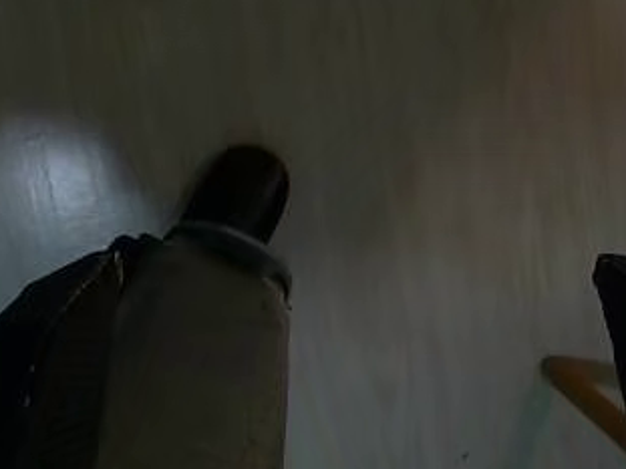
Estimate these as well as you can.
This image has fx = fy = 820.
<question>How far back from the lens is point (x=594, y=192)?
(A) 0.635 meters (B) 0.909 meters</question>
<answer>A</answer>
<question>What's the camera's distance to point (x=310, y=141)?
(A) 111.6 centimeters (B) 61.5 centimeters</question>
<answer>B</answer>
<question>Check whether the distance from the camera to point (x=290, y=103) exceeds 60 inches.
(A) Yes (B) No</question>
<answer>B</answer>
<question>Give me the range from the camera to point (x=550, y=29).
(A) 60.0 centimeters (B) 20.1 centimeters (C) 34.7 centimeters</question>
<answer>A</answer>
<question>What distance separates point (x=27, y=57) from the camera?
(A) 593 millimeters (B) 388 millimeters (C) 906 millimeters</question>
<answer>A</answer>
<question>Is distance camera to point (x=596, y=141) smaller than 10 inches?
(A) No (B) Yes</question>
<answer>A</answer>
